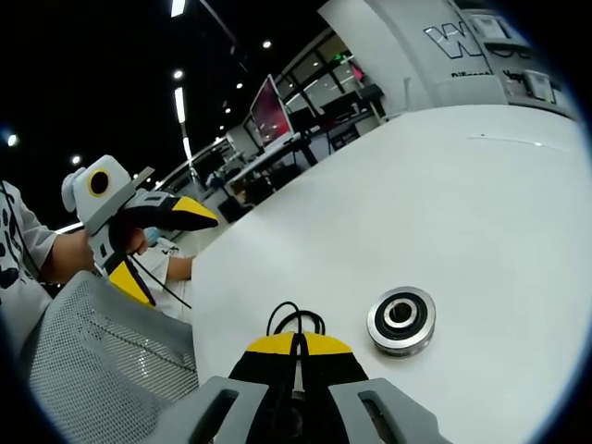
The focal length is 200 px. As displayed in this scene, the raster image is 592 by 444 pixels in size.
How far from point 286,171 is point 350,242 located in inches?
92.48

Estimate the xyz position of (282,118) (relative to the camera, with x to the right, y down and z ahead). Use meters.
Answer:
(-0.051, -0.370, 0.543)

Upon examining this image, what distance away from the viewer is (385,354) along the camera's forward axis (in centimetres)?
9.3

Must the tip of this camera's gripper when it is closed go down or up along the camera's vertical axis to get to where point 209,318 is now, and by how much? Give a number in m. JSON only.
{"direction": "down", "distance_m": 0.046}

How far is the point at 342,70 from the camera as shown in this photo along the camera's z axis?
2290 millimetres

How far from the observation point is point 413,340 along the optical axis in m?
0.077

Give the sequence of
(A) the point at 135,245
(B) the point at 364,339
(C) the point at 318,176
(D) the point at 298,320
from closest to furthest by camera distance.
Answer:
(B) the point at 364,339 < (D) the point at 298,320 < (A) the point at 135,245 < (C) the point at 318,176

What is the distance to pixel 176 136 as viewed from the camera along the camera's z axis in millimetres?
3158

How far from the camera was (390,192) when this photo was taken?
236 mm

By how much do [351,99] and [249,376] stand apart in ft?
9.204

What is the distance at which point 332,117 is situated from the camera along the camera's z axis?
7.228 feet

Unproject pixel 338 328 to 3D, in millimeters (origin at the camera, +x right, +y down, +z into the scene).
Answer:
(28, 68, 127)

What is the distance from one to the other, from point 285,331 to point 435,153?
1.172ft

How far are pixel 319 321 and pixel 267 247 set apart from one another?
0.171 meters

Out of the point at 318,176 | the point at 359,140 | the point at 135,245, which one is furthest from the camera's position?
the point at 359,140

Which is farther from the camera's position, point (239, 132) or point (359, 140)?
point (239, 132)

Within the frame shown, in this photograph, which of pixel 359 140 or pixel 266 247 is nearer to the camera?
pixel 266 247

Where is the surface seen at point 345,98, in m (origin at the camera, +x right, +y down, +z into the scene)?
(0.649, -1.882, 2.161)

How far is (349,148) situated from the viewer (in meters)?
0.571

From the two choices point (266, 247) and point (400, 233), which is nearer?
point (400, 233)

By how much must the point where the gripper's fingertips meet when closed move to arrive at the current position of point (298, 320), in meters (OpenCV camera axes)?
(-0.004, 0.009, 0.025)

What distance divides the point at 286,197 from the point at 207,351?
365mm

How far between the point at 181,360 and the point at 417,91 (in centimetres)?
234.8

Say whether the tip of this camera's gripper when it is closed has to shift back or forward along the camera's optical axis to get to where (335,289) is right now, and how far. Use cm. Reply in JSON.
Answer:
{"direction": "forward", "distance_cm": 3.3}

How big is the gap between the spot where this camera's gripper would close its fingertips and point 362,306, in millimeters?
44

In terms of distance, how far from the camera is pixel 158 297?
2.038ft

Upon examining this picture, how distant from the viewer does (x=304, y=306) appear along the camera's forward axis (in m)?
0.161
